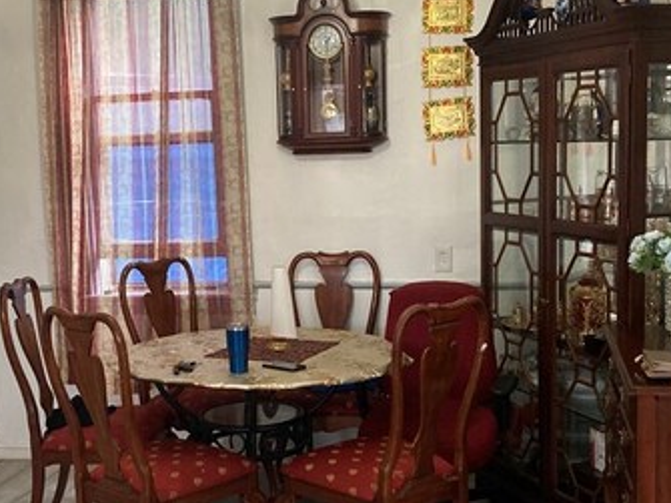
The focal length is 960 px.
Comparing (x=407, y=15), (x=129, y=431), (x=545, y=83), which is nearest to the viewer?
(x=129, y=431)

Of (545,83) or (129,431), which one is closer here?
(129,431)

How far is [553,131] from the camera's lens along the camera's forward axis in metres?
3.39

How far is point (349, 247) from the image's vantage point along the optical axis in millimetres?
4210

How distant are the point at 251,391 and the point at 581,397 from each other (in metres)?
1.16

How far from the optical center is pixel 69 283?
4.34 metres

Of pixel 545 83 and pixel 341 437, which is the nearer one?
pixel 545 83

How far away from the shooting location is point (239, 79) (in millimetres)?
4147

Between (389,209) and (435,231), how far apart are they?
0.22 meters

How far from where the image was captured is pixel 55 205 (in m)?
4.29

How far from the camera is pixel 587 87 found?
3264 millimetres

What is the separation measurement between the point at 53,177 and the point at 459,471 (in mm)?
2321

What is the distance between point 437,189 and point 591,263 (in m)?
0.99

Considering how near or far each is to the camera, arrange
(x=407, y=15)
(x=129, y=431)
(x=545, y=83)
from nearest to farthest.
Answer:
(x=129, y=431)
(x=545, y=83)
(x=407, y=15)

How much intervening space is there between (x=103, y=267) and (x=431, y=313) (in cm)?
213

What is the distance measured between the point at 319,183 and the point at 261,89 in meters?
0.48

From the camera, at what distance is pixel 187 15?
415cm

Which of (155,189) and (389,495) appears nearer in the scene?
(389,495)

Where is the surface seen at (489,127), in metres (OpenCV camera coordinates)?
(0.60, -0.48, 3.79)

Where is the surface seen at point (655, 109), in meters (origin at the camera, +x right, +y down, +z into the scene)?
(1.01, -0.45, 3.11)

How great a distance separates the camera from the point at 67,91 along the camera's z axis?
166 inches

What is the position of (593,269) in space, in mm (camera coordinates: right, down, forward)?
(868, 62, 3281)

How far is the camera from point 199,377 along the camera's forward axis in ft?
10.1
